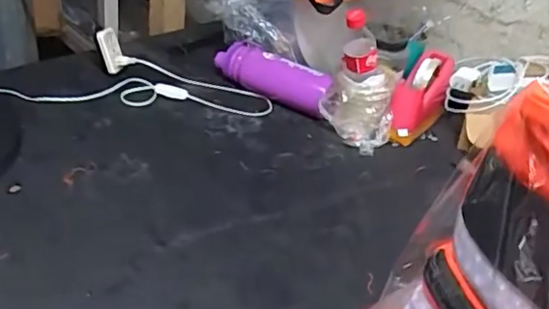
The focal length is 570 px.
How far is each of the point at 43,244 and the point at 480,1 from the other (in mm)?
1037

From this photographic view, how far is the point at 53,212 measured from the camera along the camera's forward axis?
758 mm

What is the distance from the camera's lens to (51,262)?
0.689m

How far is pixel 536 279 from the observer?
9.12 inches

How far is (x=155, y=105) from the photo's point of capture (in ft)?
3.306

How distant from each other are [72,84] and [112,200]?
30.9cm

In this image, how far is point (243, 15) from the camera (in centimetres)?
105.6

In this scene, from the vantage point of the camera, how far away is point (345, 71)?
983mm

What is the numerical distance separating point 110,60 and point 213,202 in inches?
15.37

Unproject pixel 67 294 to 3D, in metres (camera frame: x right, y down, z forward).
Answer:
(-0.238, 0.161, 0.662)

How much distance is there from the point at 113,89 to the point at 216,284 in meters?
0.465

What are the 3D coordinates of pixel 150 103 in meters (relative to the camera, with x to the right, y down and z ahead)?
(-0.219, -0.090, 1.013)

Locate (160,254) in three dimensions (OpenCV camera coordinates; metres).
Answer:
(-0.143, 0.126, 0.724)

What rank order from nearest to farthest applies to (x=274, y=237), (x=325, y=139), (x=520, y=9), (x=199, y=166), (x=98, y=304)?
(x=98, y=304)
(x=274, y=237)
(x=199, y=166)
(x=325, y=139)
(x=520, y=9)

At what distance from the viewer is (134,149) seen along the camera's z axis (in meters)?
0.896

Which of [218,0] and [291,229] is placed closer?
[291,229]

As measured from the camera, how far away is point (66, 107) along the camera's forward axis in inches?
37.86

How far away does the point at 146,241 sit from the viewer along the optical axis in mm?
735

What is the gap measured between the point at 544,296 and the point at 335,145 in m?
0.759

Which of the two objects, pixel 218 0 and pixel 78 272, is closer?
pixel 78 272

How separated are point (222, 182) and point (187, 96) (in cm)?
25.3

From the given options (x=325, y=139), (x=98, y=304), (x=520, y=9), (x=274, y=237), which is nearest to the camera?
(x=98, y=304)

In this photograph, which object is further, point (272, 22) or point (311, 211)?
point (272, 22)
